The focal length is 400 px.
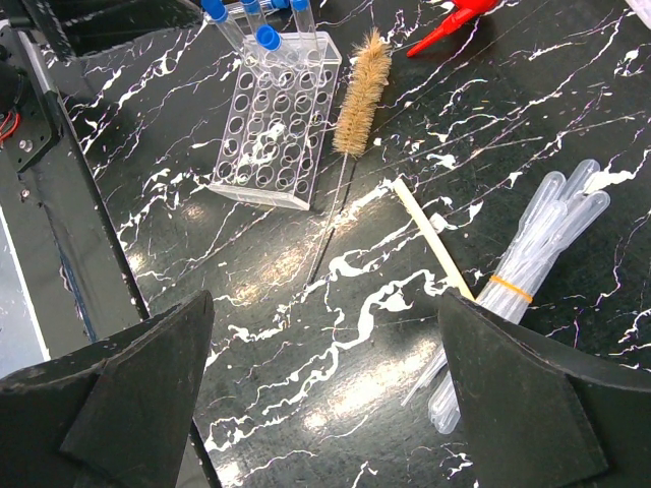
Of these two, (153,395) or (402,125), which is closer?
(153,395)

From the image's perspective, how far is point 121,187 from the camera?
39.9cm

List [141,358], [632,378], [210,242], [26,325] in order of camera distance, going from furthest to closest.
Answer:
[26,325] → [210,242] → [141,358] → [632,378]

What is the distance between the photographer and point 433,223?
0.285 metres

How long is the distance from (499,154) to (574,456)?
0.802ft

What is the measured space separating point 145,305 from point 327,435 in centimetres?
20.4

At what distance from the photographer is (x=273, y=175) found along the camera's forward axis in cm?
33.5

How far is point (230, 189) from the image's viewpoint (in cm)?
32.1

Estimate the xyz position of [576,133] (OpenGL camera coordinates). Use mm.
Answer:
(163, 76, -260)

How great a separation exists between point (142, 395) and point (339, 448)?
0.230 metres

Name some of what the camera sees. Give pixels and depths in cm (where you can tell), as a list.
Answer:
- wooden stick (432, 237): 27.4 cm
- clear tube rack (273, 119)
- bristle brush (362, 88): 30.1 cm

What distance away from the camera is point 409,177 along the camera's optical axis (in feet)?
0.971

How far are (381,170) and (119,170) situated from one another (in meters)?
0.274

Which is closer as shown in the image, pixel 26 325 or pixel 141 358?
pixel 141 358

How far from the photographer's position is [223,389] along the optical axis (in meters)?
0.328

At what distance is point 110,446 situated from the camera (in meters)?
0.079

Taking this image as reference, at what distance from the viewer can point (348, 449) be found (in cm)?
28.5

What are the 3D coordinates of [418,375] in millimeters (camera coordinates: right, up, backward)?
(62, -88, -275)
